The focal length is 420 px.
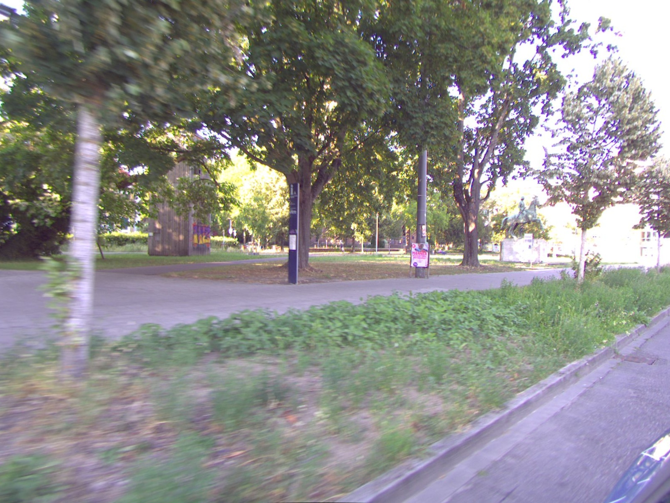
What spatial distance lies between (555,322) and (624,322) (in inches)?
67.8

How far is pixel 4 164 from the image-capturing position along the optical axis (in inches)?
452

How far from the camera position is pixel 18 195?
17.0m

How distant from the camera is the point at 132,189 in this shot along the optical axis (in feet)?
73.3

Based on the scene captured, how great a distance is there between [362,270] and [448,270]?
4377 millimetres

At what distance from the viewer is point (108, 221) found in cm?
2358

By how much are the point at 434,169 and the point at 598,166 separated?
28.4 ft

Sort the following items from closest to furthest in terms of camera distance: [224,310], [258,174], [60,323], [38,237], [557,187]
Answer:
[60,323] → [224,310] → [557,187] → [38,237] → [258,174]

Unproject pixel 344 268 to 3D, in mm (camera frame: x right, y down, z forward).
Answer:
(397, 731, 18384)

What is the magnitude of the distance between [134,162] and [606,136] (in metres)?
13.4

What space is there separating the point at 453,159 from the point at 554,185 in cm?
750

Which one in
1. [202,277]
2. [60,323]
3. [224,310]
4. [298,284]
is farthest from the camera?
[202,277]

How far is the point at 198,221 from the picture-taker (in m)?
28.7

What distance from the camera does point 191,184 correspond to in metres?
25.3

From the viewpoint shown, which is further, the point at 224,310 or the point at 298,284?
the point at 298,284

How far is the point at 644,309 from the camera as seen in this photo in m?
8.72

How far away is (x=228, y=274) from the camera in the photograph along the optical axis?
534 inches

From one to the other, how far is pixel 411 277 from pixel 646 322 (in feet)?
24.3

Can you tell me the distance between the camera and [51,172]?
10.8m

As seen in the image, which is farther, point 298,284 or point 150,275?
point 150,275

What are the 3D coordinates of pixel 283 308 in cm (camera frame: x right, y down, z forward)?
(-95, 101, 763)

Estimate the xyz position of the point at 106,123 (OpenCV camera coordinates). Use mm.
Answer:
(-2022, -1083, 3594)

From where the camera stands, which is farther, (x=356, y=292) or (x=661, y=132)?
(x=661, y=132)
